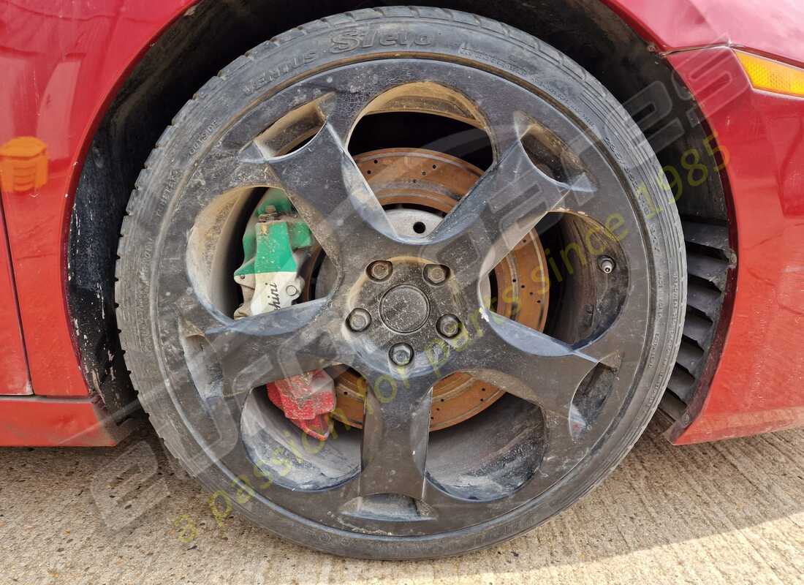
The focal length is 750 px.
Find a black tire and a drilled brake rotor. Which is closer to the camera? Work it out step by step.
Black tire: pixel (324, 55), depth ≈ 83.9 cm
Drilled brake rotor: pixel (501, 291), depth ≈ 99.7 cm
Comparison: 83.9 < 99.7
Closer to the camera: black tire
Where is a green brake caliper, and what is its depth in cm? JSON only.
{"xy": [280, 290], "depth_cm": 94.3}
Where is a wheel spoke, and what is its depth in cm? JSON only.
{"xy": [499, 214], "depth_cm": 85.9}
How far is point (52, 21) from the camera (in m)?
0.821
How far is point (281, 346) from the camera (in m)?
0.887
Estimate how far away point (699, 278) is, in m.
0.978
